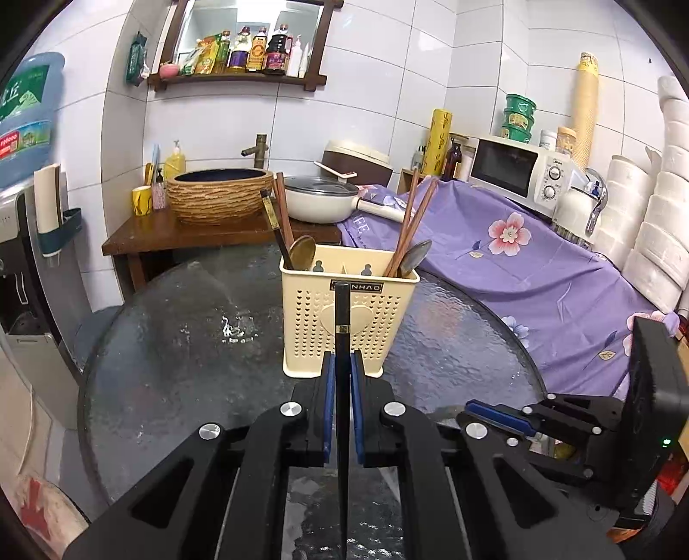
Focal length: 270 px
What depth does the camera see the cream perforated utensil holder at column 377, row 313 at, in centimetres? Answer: Maybe 29 centimetres.
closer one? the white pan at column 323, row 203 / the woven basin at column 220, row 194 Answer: Looks like the woven basin.
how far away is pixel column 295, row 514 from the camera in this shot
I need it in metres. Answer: Close to 0.18 metres.
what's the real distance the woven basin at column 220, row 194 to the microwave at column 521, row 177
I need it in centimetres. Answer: Around 104 centimetres, point to point.
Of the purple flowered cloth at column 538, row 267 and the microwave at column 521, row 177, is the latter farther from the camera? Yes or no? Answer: Yes
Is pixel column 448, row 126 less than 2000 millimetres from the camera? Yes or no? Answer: Yes
